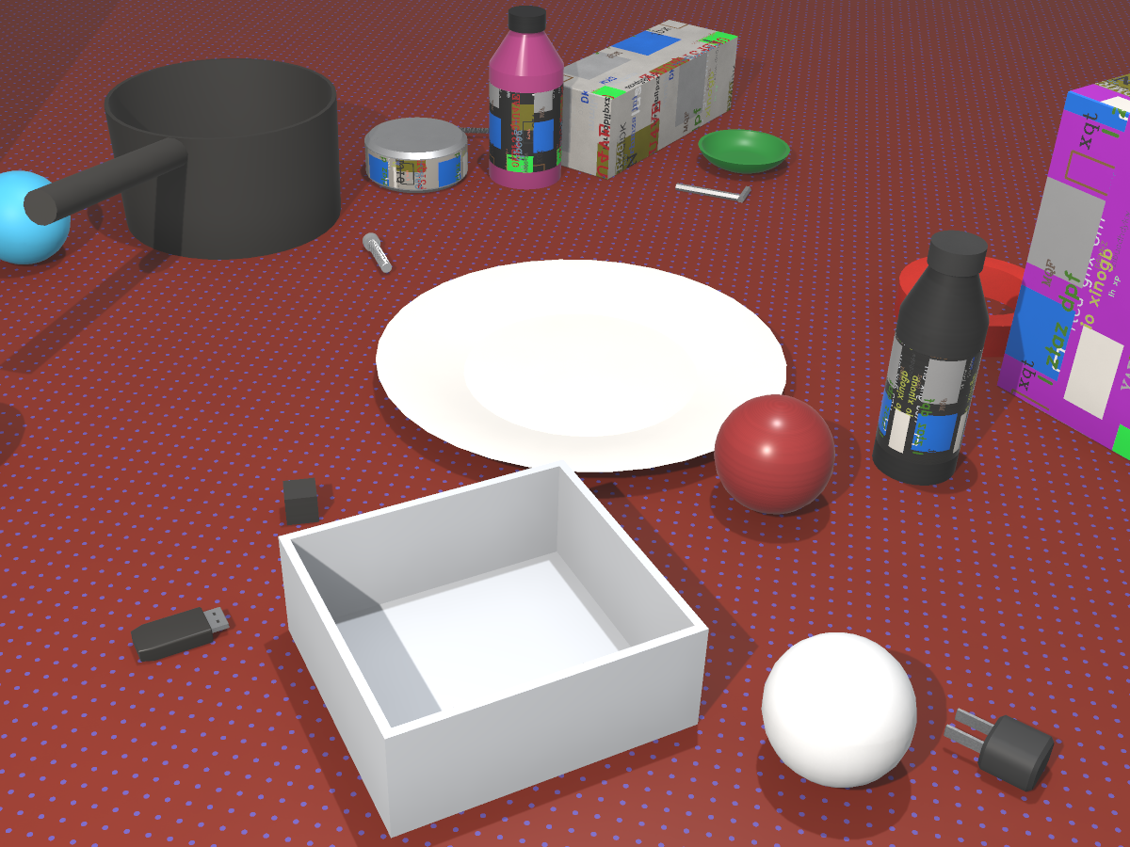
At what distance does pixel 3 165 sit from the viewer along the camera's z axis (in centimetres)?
113.8

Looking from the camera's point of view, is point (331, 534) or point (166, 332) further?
point (166, 332)

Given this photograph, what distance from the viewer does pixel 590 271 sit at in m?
0.975

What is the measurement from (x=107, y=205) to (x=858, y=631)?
2.294 feet

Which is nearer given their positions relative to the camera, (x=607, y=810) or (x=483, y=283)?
(x=607, y=810)

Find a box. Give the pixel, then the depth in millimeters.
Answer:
(644, 95), 1149 millimeters

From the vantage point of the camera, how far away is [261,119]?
3.661 feet

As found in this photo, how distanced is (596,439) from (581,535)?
131 millimetres

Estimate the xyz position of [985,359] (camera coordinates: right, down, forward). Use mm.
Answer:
(283, -43, 918)

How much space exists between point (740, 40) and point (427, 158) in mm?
512

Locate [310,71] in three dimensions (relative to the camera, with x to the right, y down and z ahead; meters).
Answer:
(-0.200, -0.278, 1.073)

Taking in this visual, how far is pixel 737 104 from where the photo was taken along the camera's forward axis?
130.3 cm

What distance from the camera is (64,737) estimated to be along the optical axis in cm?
61.6

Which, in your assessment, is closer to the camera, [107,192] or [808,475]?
[808,475]

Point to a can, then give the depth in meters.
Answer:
(416, 154), 1.095 meters

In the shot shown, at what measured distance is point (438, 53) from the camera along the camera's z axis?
1.402 metres

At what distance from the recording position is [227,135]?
3.679 feet

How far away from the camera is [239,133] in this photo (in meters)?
1.123

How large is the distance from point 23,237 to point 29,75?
43.6 cm
